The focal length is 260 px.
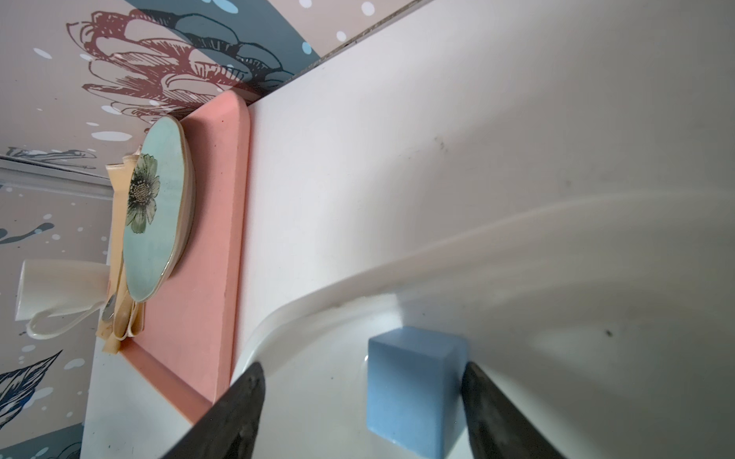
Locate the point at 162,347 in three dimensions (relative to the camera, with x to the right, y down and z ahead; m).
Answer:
(-0.232, 0.124, 0.297)

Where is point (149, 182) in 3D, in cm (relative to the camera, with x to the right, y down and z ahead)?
(-29.3, -5.9, 34.9)

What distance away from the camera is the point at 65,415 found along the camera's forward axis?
1.719ft

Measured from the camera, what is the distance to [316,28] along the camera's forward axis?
0.635 feet

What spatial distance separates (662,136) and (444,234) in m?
0.075

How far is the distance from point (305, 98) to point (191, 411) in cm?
26.1

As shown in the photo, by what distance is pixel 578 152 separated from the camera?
0.097 m

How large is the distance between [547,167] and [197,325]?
0.972 feet

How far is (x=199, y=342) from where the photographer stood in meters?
0.246

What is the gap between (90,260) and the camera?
1.818 ft

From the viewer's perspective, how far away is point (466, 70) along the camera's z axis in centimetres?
12.3

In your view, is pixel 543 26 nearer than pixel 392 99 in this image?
Yes

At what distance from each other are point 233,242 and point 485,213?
0.621ft

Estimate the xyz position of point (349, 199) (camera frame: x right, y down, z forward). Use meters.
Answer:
(-0.011, -0.017, 0.158)

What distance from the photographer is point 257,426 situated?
0.296ft

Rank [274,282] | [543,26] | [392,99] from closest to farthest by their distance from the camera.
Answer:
[543,26] < [392,99] < [274,282]

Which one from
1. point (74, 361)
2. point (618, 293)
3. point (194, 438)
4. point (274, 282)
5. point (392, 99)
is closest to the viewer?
point (194, 438)

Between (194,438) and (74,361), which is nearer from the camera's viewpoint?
(194,438)

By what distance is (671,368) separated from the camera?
0.260 ft

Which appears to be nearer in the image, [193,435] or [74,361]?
[193,435]

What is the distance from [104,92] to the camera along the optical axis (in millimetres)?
281

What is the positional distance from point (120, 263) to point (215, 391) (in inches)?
12.96

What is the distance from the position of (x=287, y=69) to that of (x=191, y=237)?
18.8cm
